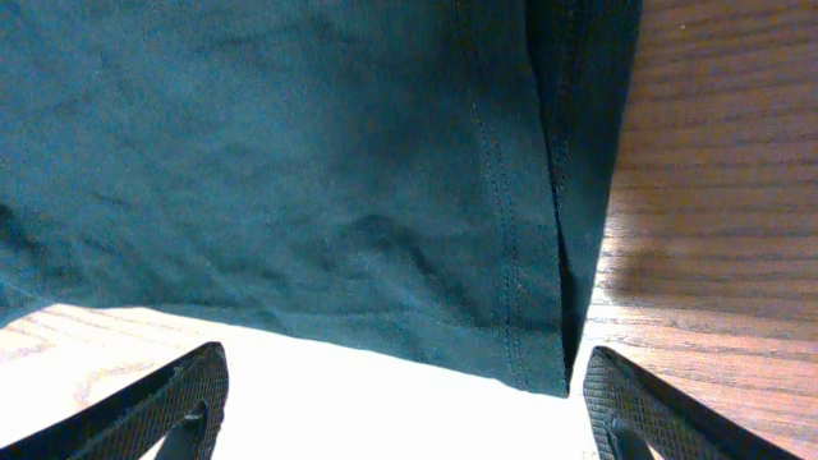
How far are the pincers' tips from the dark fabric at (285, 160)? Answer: 0.077 m.
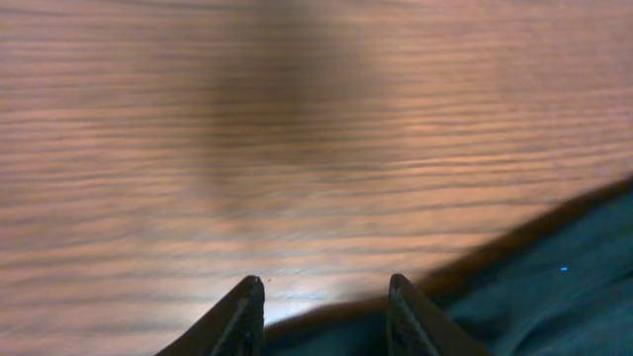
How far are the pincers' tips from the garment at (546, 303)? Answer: 0.193 m.
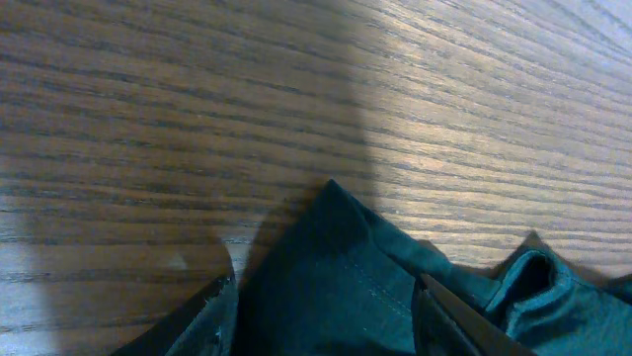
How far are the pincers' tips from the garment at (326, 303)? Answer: 0.020 m.
